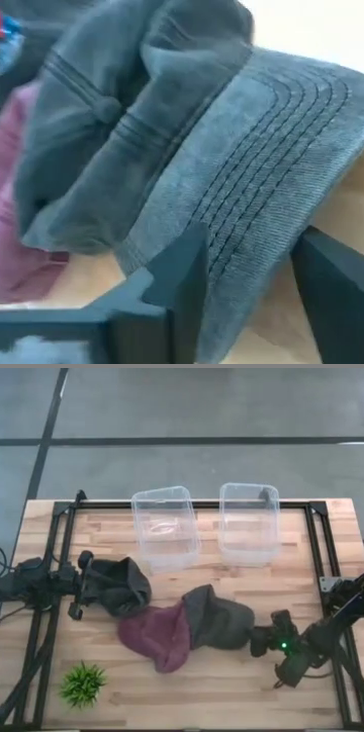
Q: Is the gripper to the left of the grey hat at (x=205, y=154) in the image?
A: no
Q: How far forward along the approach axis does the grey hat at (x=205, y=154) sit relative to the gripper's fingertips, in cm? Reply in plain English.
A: The fingertips would draw even with the grey hat at (x=205, y=154) after a forward move of 2.6cm.
